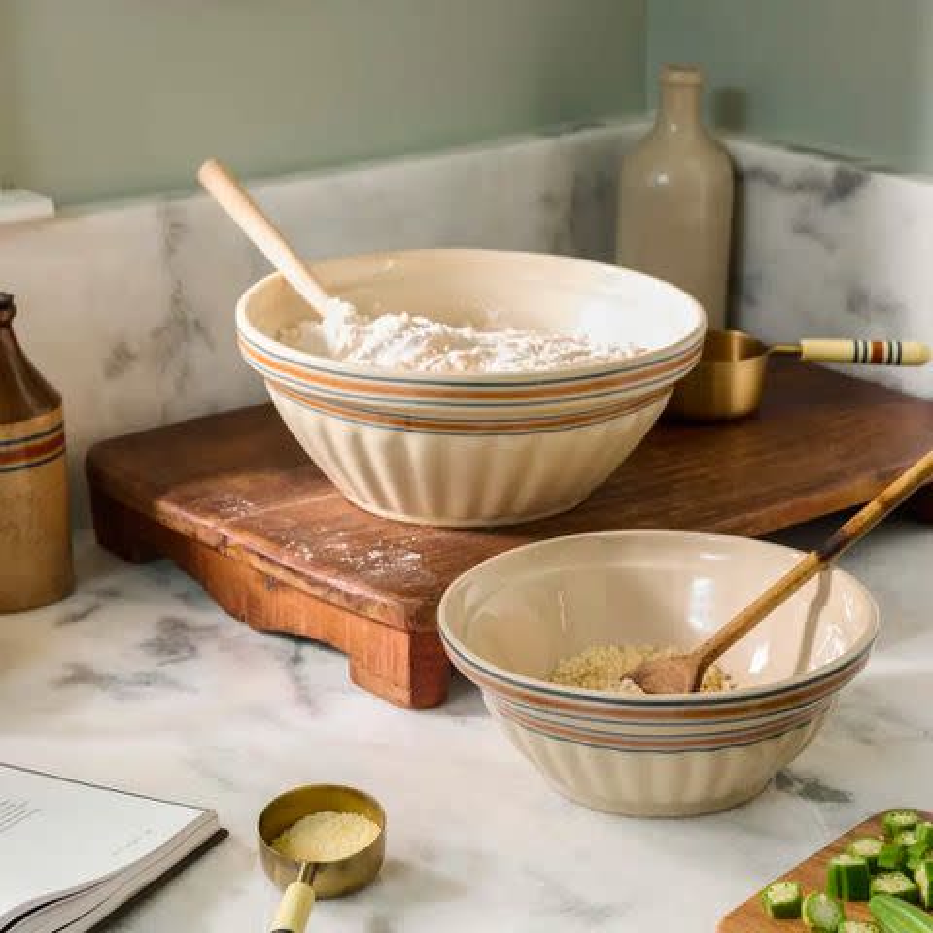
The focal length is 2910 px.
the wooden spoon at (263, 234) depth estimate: 1.9 metres
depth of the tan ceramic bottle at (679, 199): 2.2 metres
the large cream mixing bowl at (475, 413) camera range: 1.8 metres
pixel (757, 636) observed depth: 1.7 metres
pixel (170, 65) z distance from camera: 2.0 metres
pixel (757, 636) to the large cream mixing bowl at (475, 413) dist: 0.2 metres
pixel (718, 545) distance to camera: 1.8 metres
